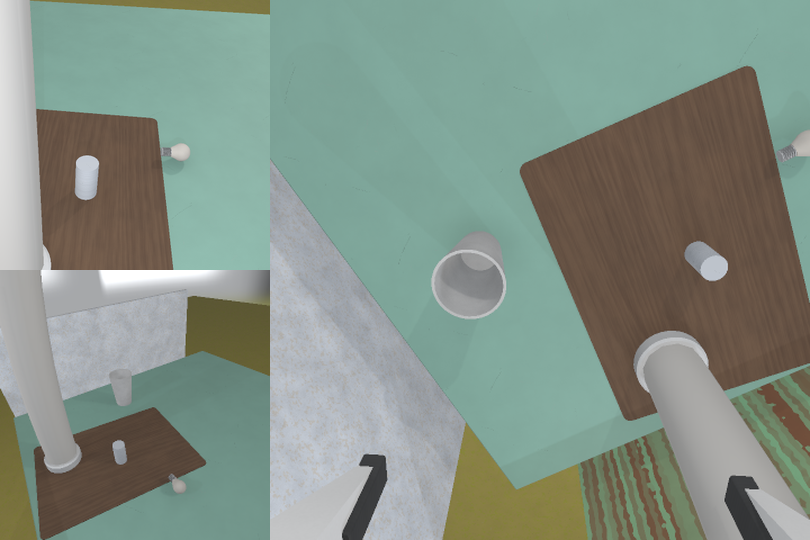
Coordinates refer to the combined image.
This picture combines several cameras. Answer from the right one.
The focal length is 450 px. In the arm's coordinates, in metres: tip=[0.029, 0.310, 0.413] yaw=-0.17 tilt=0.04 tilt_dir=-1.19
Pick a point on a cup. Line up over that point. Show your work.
Cup: at (470, 277)
Where the gripper would land: (535, 204)
Error right in the picture ≈ -0.073 m
Error up in the picture ≈ -0.085 m
Picture right, in the arm's axes = (cos(yaw), sin(yaw)) = (cos(-0.17), sin(-0.17)) = (0.986, -0.169)
Picture up, in the arm's axes = (-sin(yaw), cos(yaw)) = (0.169, 0.986)
Move = error right · picture right + error up · picture up = -0.073 · (0.986, -0.169) + (-0.085) · (0.169, 0.986) = (-0.086, -0.071) m
Goal = tip + move = (0.029, 0.310) + (-0.086, -0.071) = (-0.057, 0.239) m
Distance to move = √((-0.086)² + (-0.071)²) = 0.112 m
Lined up before the move (within 0.02 m)? 0.112 ≥ 0.02, so no
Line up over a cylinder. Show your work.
Cylinder: at (705, 261)
Where the gripper would land: (535, 204)
Error right in the picture ≈ 0.184 m
Error up in the picture ≈ -0.045 m
Picture right, in the arm's axes = (cos(yaw), sin(yaw)) = (cos(-0.17), sin(-0.17)) = (0.986, -0.169)
Picture up, in the arm's axes = (-sin(yaw), cos(yaw)) = (0.169, 0.986)
Move = error right · picture right + error up · picture up = 0.184 · (0.986, -0.169) + (-0.045) · (0.169, 0.986) = (0.174, -0.075) m
Goal = tip + move = (0.029, 0.310) + (0.174, -0.075) = (0.203, 0.235) m
Distance to move = √(0.174² + (-0.075)²) = 0.189 m
Lined up before the move (within 0.02 m)? 0.189 ≥ 0.02, so no
